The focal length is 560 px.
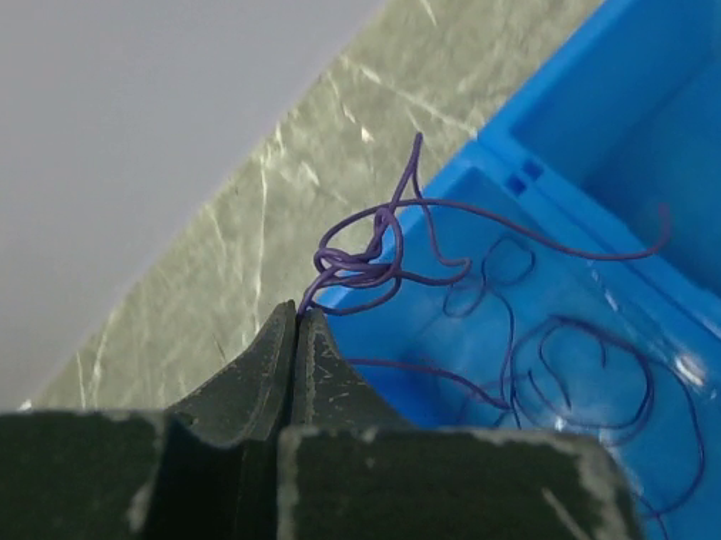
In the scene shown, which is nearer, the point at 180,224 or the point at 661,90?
the point at 661,90

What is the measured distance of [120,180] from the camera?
1.587 ft

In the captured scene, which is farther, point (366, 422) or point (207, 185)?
point (207, 185)

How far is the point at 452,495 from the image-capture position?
32 millimetres

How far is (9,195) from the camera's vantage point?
0.440m

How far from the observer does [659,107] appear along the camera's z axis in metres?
0.346

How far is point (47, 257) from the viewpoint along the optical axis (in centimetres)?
50.2

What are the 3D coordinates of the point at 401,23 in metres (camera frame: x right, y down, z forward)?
(0.035, -0.213, 0.476)

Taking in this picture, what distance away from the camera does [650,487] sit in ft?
1.009

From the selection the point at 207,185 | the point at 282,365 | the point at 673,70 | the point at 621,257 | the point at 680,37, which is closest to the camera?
the point at 282,365

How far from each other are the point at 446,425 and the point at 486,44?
28.3 centimetres

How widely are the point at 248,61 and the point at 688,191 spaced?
343 millimetres

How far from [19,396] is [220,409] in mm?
664

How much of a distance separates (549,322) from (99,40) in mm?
369

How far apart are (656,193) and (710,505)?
17.1cm

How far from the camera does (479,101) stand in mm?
419

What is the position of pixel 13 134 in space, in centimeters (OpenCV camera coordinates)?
(-26.6, -10.4, 40.5)

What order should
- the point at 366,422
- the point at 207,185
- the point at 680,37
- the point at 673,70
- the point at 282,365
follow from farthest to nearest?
the point at 207,185
the point at 673,70
the point at 680,37
the point at 282,365
the point at 366,422

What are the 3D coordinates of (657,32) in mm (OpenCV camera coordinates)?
(152, -122, 290)

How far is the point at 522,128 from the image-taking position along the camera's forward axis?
0.285m

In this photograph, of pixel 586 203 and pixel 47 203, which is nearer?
pixel 586 203

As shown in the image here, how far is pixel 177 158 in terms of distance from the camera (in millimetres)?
499

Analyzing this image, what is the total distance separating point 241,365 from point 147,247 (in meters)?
0.497
